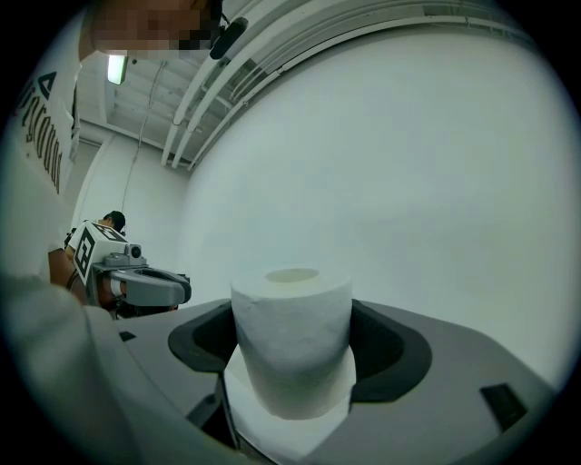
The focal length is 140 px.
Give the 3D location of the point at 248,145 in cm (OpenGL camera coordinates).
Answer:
(-26.0, 50.9, -72.2)

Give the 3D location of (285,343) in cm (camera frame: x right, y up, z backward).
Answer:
(-0.4, -6.8, -6.8)

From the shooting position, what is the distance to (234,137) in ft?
3.04

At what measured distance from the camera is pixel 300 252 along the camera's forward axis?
36.2 cm

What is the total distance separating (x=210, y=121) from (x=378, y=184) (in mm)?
2107

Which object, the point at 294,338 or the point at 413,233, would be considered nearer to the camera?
the point at 294,338

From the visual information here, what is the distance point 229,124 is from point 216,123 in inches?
21.25

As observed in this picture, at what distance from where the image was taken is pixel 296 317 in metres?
0.07

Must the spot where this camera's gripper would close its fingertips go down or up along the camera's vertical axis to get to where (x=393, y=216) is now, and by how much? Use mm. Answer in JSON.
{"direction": "up", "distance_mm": 83}

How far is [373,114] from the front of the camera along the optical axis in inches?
12.06

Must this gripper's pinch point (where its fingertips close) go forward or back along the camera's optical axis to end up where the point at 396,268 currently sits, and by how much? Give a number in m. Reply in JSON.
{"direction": "forward", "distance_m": 0.118}

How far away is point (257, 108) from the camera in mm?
836

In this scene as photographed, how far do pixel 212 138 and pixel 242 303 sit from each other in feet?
5.90

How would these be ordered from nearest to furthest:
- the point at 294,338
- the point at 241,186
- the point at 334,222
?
the point at 294,338 < the point at 334,222 < the point at 241,186

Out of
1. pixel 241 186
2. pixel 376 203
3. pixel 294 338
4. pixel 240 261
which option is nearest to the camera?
pixel 294 338

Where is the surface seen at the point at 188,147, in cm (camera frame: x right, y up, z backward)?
(-159.4, 128.6, -162.0)

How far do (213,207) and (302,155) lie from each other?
66.8 cm

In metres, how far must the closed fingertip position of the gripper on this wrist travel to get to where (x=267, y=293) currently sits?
0.04

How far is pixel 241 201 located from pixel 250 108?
101.3 cm

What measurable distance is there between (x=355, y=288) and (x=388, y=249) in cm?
10.5

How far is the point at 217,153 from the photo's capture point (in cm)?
110.9

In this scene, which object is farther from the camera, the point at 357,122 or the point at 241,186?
the point at 241,186

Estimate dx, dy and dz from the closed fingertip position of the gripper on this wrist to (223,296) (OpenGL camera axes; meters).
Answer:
(-0.293, -0.237, -0.428)

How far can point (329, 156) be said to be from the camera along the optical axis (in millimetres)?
373

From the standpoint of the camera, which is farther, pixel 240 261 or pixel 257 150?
pixel 257 150

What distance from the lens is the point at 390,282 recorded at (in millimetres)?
224

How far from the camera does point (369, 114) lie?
0.31 meters
